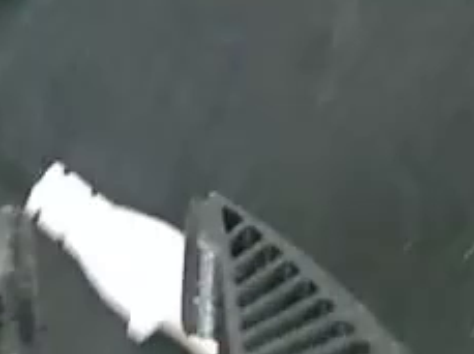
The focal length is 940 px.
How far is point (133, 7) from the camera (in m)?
0.20
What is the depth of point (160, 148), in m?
0.20
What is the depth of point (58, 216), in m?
0.20
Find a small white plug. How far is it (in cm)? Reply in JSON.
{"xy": [116, 257], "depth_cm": 19.9}
